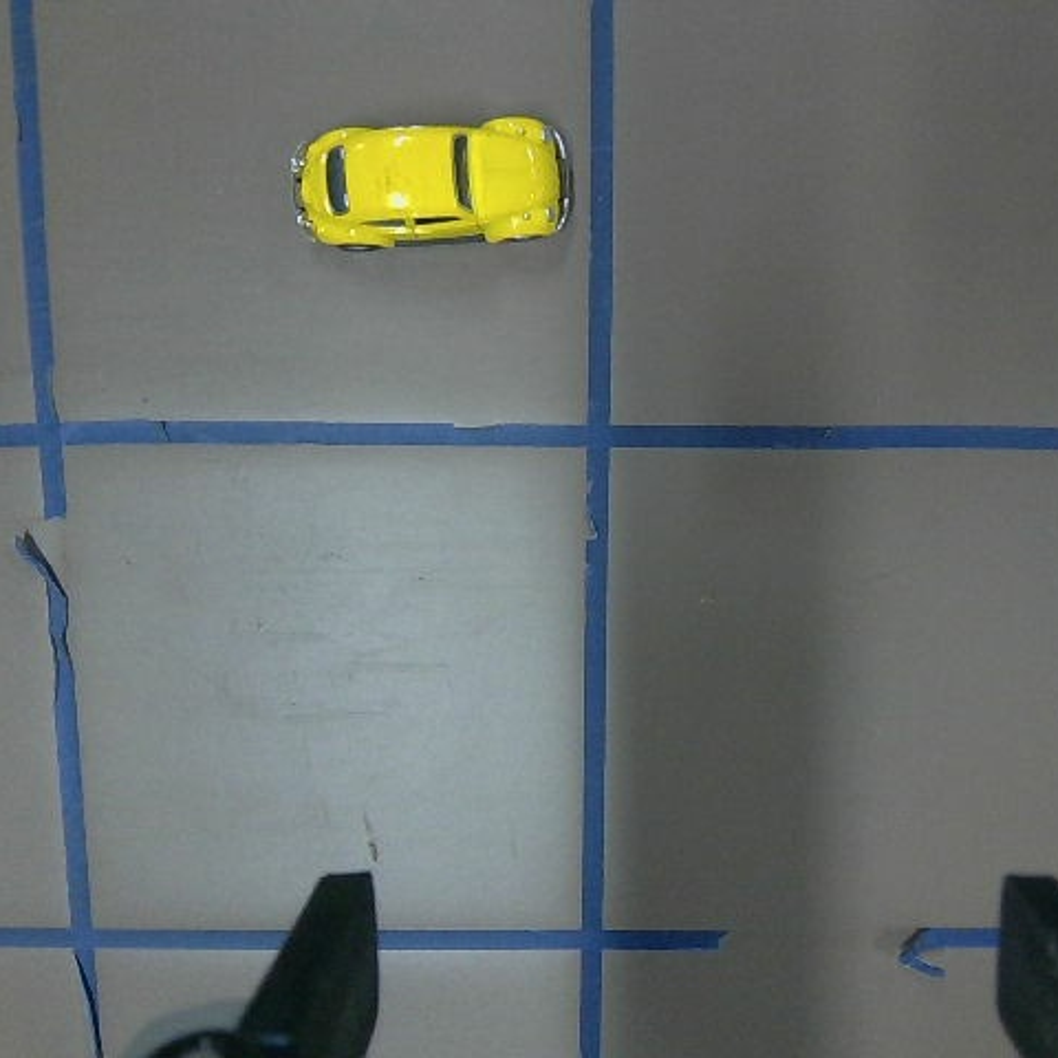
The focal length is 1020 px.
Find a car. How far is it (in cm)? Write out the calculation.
Position in the image: (406, 186)
Opposite edges: (295, 192), (570, 175)
Size in the image = √((570 − 295)² + (192 − 175)²) = 276 px
Physical size ≈ 11.3 cm
Distance from the camera = focal length × physical size / size in the image = 1020 × 11.3 / 276 = 41.8 cm
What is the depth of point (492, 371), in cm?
44.6
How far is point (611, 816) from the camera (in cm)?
47.7
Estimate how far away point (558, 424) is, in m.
0.45
